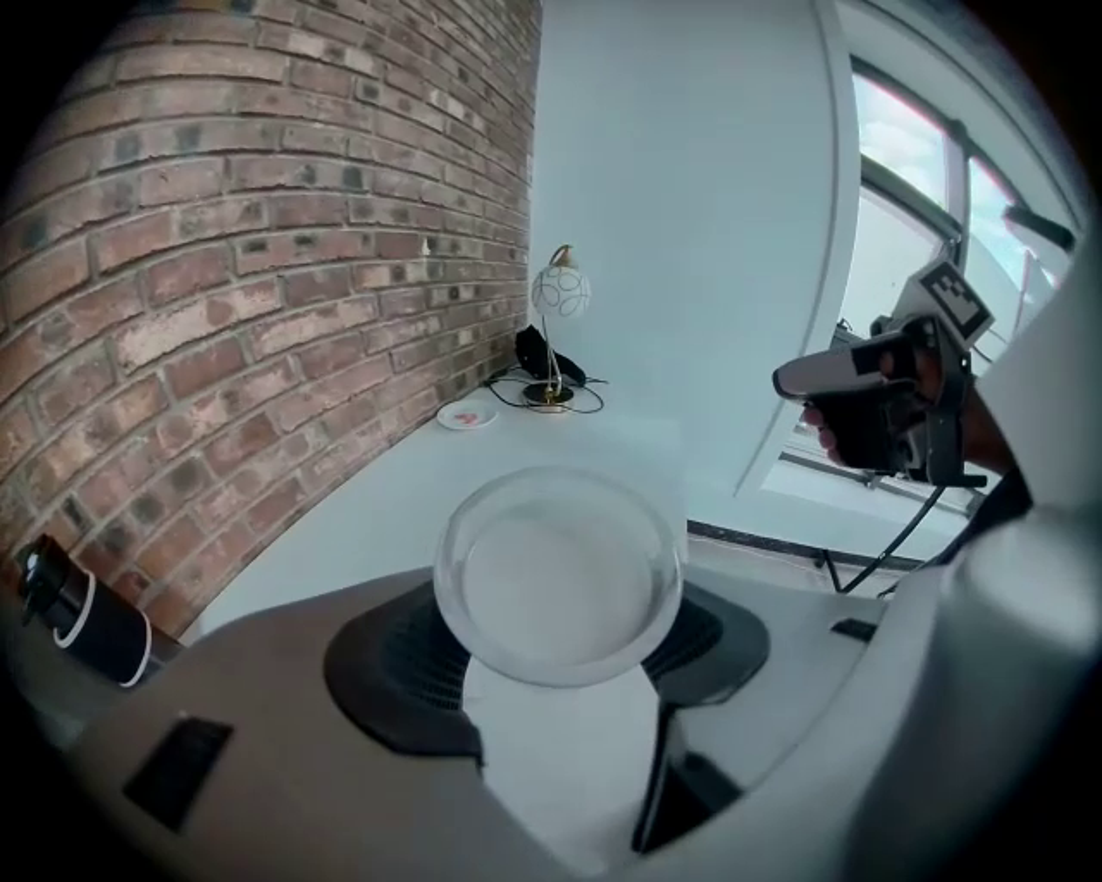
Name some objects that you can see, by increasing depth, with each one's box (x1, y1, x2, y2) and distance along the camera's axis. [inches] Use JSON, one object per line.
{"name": "table lamp", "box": [523, 245, 591, 407], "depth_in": 19.2}
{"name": "small white plate", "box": [436, 400, 498, 431], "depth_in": 25.2}

